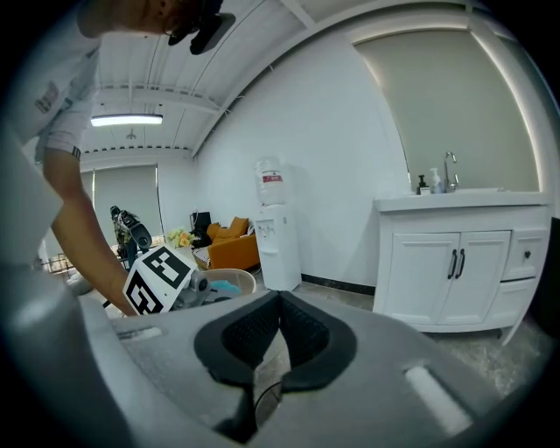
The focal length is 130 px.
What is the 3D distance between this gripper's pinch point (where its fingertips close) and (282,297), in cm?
1.3

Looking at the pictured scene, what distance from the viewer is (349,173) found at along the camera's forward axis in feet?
3.104

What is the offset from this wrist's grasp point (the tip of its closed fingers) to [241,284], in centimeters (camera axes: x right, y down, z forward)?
(-26.4, 35.4, 72.3)

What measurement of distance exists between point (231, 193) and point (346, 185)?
5.926ft

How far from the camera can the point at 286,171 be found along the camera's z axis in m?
1.342

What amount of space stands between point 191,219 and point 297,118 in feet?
10.176

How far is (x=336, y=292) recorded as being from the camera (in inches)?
43.50

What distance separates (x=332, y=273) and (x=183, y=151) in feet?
14.692

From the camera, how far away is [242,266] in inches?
63.37

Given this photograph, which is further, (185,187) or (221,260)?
(185,187)

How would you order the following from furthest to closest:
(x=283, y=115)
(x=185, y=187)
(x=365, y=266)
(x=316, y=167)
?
1. (x=185, y=187)
2. (x=283, y=115)
3. (x=316, y=167)
4. (x=365, y=266)

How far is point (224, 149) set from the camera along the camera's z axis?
2.133 metres

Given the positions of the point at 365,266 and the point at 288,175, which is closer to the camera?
the point at 365,266

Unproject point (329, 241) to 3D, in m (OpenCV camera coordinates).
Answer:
(0.436, 0.149, 1.151)

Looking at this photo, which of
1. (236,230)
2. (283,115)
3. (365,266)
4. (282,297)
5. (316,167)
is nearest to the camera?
(282,297)

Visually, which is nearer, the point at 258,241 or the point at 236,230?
the point at 258,241

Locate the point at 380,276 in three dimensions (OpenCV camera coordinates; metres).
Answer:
(0.446, 0.232, 0.493)

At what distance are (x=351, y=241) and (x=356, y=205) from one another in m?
0.305

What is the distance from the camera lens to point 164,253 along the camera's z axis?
141mm

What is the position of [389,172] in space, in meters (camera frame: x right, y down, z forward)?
(0.771, -0.369, 0.748)

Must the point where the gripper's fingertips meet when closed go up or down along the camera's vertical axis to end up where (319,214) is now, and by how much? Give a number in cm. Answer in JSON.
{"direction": "up", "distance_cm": 14.3}

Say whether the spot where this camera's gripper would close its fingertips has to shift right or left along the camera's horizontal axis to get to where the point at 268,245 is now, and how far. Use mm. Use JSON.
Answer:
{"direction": "left", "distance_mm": 116}

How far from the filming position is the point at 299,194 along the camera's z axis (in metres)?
1.284

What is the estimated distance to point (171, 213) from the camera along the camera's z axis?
9.289 feet

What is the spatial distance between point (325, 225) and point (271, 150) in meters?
1.046

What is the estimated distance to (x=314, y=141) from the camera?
1.081 meters

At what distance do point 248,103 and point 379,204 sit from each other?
224.9 cm
